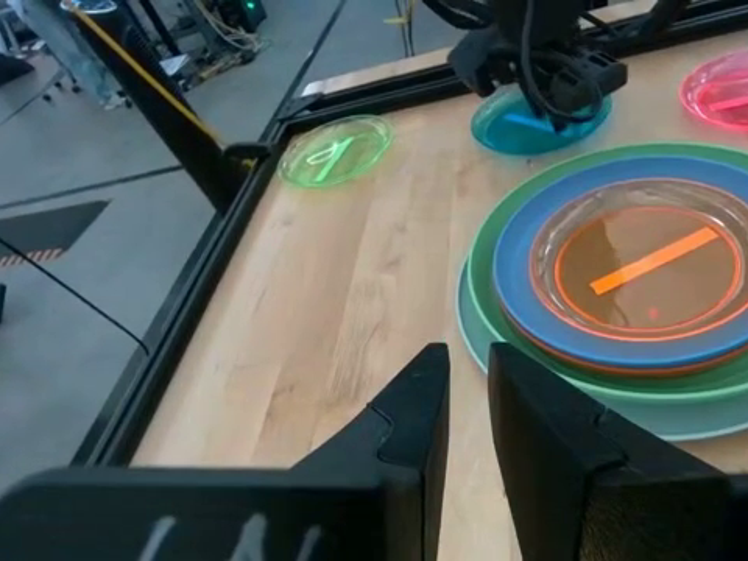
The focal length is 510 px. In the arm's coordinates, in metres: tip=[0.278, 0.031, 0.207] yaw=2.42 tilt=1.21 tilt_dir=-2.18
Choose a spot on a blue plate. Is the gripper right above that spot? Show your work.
Blue plate: at (596, 349)
Where the gripper would land: below the picture
Offset right in the picture ≈ 0.048 m
Offset up in the picture ≈ 0.133 m
Picture right, in the arm's axes = (cos(yaw), sin(yaw)) = (cos(2.42), sin(2.42)) = (-0.751, 0.661)
Picture up, in the arm's axes = (-sin(yaw), cos(yaw)) = (-0.661, -0.751)
Move = offset right × picture right + offset up × picture up = 0.048 × (-0.751, 0.661) + 0.133 × (-0.661, -0.751) = (-0.124, -0.068) m
New position = tip + move = (0.278, 0.031) + (-0.124, -0.068) = (0.154, -0.037) m
Length of the move = √((-0.124)² + (-0.068)²) = 0.141 m
Lined up (within 0.02 m)? 0.141 ≥ 0.02, so no
